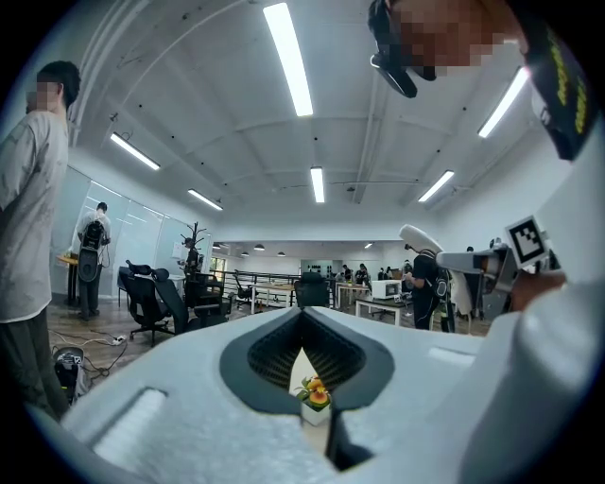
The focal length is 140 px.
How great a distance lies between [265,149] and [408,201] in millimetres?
4376

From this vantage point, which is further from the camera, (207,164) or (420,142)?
(207,164)

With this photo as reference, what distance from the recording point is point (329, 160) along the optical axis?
3070mm

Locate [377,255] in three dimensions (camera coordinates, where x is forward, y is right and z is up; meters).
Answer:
(4.819, 2.744, -0.608)

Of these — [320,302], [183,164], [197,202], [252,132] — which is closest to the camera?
[320,302]

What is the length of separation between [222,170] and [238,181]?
0.62 metres

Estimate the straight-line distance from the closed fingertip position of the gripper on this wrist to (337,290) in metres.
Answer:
4.95

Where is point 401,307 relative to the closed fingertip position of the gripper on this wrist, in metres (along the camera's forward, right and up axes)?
(1.272, 1.154, -0.755)

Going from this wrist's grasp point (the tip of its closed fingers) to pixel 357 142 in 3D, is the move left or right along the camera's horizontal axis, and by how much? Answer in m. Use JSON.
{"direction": "right", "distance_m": 1.122}

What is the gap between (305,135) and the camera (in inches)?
97.24

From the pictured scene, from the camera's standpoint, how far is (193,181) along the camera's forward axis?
11.589 ft

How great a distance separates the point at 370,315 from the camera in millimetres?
3397

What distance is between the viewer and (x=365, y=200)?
440.0 cm

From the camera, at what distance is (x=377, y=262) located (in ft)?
15.61

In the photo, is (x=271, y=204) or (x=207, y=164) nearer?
(x=207, y=164)

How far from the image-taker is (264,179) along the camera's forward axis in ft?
12.51

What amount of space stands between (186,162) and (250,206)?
2.65 m

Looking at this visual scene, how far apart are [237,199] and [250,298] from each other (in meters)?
3.47

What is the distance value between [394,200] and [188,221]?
6.81 metres

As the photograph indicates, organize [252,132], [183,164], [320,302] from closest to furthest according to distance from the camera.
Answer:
[320,302]
[252,132]
[183,164]

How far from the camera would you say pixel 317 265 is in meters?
5.03

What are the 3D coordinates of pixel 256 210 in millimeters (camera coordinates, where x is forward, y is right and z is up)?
(5014, -1663, 1051)

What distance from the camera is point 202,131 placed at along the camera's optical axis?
2193 millimetres

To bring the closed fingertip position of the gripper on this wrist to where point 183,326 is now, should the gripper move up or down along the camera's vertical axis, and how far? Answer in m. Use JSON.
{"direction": "down", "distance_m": 0.887}

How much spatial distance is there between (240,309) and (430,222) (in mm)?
6482

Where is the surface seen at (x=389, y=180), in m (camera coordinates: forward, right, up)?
(3.294, 2.335, 1.575)
